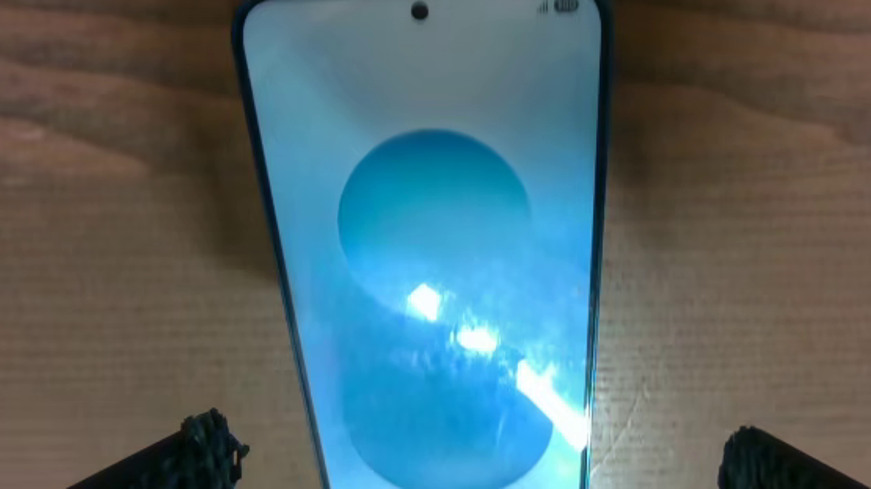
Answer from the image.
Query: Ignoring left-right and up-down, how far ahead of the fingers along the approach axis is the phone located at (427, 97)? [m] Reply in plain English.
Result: The phone lies ahead of the gripper tips, along the gripper axis, by 0.04 meters.
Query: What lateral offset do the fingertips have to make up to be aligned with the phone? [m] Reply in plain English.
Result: Seen from the wrist camera, the phone is offset from the fingertips by 0.01 meters to the left.
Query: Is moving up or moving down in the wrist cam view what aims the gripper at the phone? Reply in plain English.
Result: In this camera frame, the fingers aim at the phone once they move up.
